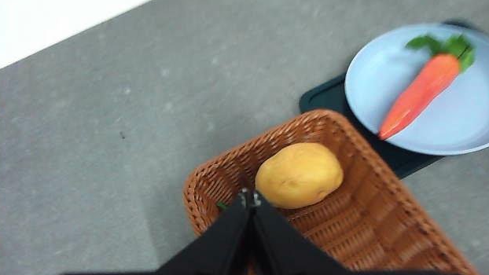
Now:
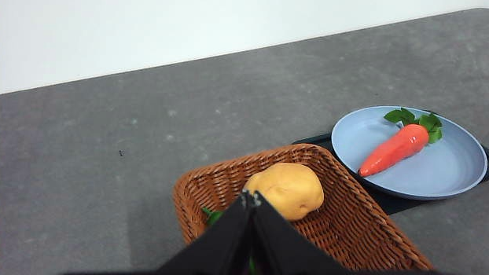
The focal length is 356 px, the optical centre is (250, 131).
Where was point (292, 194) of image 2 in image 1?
[308, 184]
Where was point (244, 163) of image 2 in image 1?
[253, 147]
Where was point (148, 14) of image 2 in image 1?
out of view
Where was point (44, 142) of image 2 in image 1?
[42, 133]
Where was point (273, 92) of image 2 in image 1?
[273, 22]
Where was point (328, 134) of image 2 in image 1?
[341, 77]
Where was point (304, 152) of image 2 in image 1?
[317, 122]
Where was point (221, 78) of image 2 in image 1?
[210, 11]
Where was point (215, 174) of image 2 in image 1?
[224, 165]
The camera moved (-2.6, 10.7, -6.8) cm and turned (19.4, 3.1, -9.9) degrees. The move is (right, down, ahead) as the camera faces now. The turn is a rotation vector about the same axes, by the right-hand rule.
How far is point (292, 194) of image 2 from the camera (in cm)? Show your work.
Same point in image 1: (308, 184)
Lens distortion: small
Corrected for the turn = (308, 184) rotated by (-19.4, -3.1, 9.9) degrees = (272, 327)
Parallax in y = 327 - 194 = 133 px
Pixels from centre = 327 - 131 = 196 px
Depth = (focal length * move down - pixels from centre * move ahead) / parallax = (356 * 10.7 - 196 * (-6.8)) / 133 = (3809.2 - (-1332.8)) / 133 = 5142 / 133 = 38.7 cm
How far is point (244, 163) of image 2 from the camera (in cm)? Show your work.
Same point in image 1: (253, 147)
Lens distortion: small
Corrected for the turn = (253, 147) rotated by (-19.4, -3.1, 9.9) degrees = (219, 273)
Parallax in y = 273 - 163 = 110 px
Pixels from centre = 273 - 131 = 142 px
Depth = (focal length * move down - pixels from centre * move ahead) / parallax = (356 * 10.7 - 142 * (-6.8)) / 110 = (3809.2 - (-965.6)) / 110 = 4774.8 / 110 = 43.4 cm
